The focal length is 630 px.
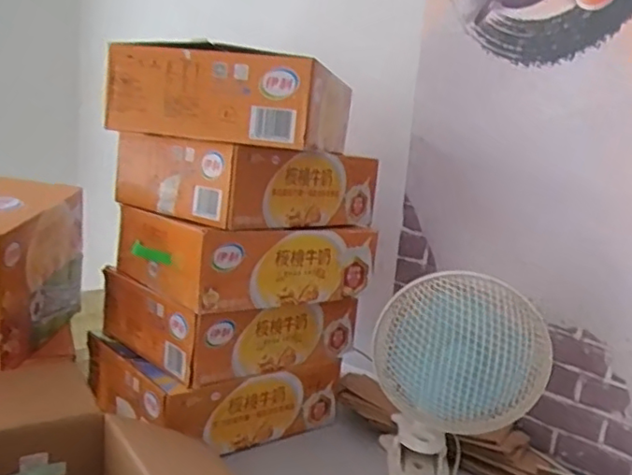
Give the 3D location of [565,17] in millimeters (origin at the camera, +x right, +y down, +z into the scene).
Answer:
(345, -305, 869)

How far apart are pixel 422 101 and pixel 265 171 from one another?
1.147ft

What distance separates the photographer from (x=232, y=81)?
0.761m

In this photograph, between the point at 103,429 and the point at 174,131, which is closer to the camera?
the point at 103,429

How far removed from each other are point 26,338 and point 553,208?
31.65 inches

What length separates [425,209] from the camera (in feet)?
3.512

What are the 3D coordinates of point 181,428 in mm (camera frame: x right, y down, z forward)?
(-180, 256, 842)

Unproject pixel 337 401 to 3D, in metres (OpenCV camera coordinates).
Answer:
(0.036, 0.268, 1.025)

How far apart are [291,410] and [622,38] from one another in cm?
69.6

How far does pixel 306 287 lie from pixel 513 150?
1.232 feet

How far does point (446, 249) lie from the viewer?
1.052m

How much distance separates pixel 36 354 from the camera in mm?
977

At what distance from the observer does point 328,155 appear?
2.952 feet

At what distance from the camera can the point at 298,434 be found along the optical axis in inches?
38.47

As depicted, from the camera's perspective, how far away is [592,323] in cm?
89.6

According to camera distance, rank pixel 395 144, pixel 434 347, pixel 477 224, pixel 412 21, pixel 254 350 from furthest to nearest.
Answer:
pixel 395 144, pixel 412 21, pixel 477 224, pixel 254 350, pixel 434 347

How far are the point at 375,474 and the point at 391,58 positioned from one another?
31.74 inches

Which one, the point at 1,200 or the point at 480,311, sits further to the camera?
the point at 1,200

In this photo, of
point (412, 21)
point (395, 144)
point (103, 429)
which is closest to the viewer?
point (103, 429)

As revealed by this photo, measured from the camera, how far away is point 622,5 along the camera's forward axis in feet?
2.699

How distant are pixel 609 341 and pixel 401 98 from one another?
2.268 feet

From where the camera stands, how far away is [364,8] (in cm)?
120.9
